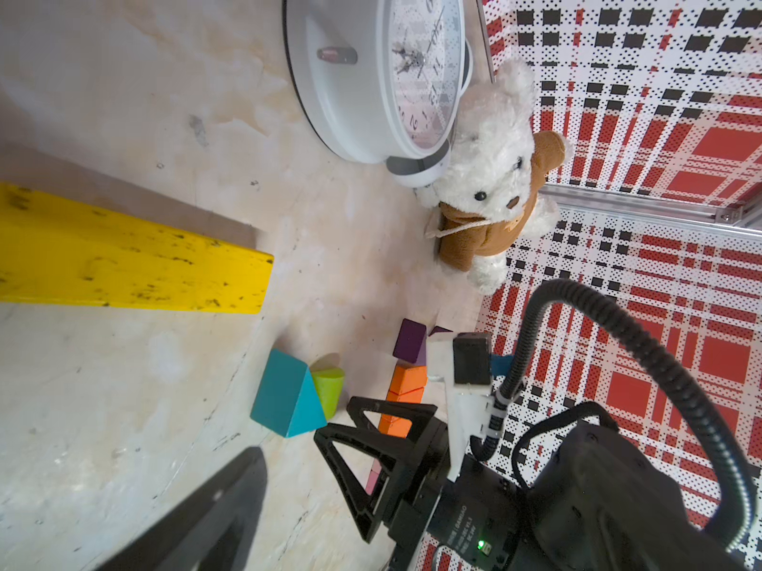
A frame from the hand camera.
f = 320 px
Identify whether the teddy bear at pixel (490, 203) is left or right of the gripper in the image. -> To reach the teddy bear at pixel (490, 203), the hand has to go right.
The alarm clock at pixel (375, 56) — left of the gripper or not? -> yes
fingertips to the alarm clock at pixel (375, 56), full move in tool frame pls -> In the gripper's own frame, the offset from the fingertips to the alarm clock at pixel (375, 56) is 20mm to the left, 108mm up and 111mm forward.
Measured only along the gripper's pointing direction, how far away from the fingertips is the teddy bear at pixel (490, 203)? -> Depth-wise, along the approach, the teddy bear at pixel (490, 203) lies in front of the fingers by 246mm.
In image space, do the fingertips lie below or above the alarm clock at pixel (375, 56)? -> In the photo, the fingertips are below the alarm clock at pixel (375, 56).
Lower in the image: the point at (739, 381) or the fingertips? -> The fingertips are lower in the image.
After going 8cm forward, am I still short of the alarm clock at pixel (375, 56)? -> yes
